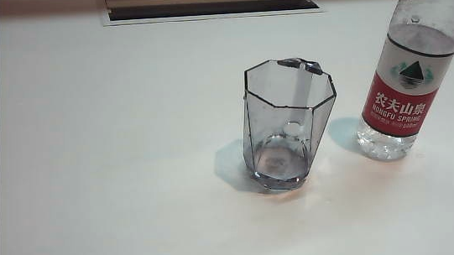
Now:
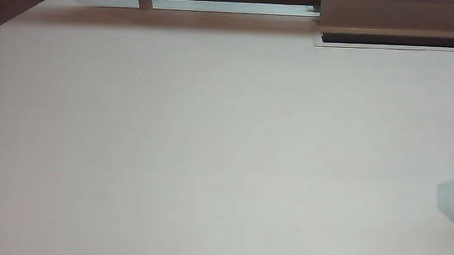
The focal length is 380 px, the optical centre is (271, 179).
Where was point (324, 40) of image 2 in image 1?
[112, 18]
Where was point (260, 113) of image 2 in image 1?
[47, 113]
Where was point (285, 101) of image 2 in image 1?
[74, 95]
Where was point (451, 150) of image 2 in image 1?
[228, 118]
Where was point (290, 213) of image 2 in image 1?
[86, 210]
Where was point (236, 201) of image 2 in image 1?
[30, 212]
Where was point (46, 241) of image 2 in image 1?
out of view
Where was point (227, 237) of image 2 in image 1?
[25, 249]
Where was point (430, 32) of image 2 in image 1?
out of view
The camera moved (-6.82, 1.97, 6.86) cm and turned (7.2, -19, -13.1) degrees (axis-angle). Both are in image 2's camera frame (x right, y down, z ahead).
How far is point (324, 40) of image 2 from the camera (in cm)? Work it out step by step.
In image 1: (112, 18)
Lens distortion: small
Without the rotation = (112, 18) rotated by (-7.2, 19, 13.1) degrees = (280, 65)
Parallax in x = 280 - 324 = -44 px
Pixels from centre = 280 - 271 = 9 px
Depth = (focal length × move right - pixels from centre × move ahead) / parallax = (380 × (-6.82) - 9 × 6.86) / (-44) = (-2591.6 - 61.74) / (-44) = -2653.34 / (-44) = 60.3 cm
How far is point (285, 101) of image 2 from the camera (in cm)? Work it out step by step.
In image 1: (74, 95)
Lens distortion: small
Without the rotation = (74, 95) rotated by (-7.2, 19, 13.1) degrees = (232, 126)
Parallax in x = 232 - 285 = -53 px
Pixels from centre = 232 - 271 = -39 px
Depth = (focal length × move right - pixels from centre × move ahead) / parallax = (380 × (-6.82) - (-39) × 6.86) / (-53) = (-2591.6 - (-267.54)) / (-53) = -2324.06 / (-53) = 43.9 cm
